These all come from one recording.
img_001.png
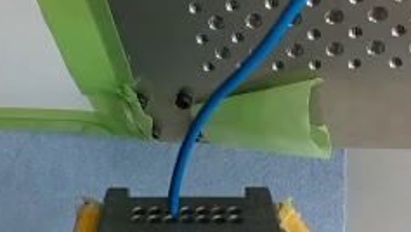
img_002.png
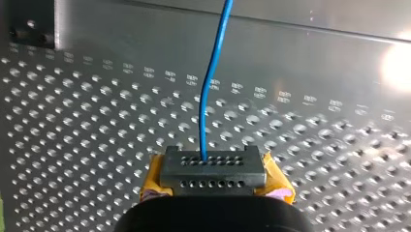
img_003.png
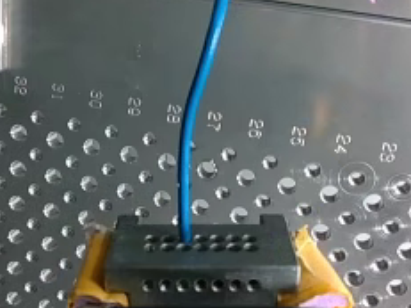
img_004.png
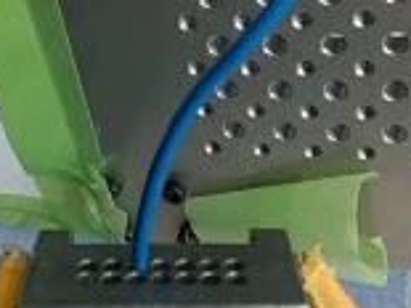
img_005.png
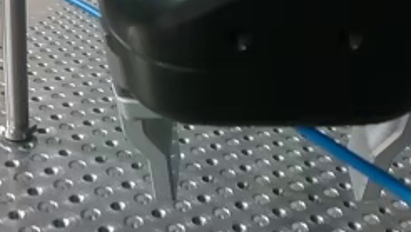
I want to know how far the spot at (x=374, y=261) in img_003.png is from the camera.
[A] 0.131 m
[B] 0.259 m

B

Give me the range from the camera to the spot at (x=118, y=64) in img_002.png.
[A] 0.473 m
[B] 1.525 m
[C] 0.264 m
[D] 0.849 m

C

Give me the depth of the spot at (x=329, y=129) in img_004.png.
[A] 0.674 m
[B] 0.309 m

B

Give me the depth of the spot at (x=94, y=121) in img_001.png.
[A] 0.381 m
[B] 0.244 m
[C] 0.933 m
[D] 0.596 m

A

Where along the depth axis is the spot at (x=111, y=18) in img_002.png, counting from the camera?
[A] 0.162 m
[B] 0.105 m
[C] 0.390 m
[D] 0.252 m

D

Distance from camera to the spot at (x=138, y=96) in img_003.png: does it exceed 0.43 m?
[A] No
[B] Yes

A

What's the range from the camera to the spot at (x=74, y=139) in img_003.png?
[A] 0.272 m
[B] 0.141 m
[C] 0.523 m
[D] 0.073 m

A

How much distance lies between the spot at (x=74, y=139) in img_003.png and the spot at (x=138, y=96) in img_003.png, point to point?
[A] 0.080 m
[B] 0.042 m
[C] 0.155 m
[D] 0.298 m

B

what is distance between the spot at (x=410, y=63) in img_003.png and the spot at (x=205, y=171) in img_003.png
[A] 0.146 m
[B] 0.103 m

B

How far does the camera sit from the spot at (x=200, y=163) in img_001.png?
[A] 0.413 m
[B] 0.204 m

A

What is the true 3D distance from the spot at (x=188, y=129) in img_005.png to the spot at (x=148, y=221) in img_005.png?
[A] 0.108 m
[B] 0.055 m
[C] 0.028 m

A

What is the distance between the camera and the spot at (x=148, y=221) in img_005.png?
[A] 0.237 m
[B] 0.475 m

A

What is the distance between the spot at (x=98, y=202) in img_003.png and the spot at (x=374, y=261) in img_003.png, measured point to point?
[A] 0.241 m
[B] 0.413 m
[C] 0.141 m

C

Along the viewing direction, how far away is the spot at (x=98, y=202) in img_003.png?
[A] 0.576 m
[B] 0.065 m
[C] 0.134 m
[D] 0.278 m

D

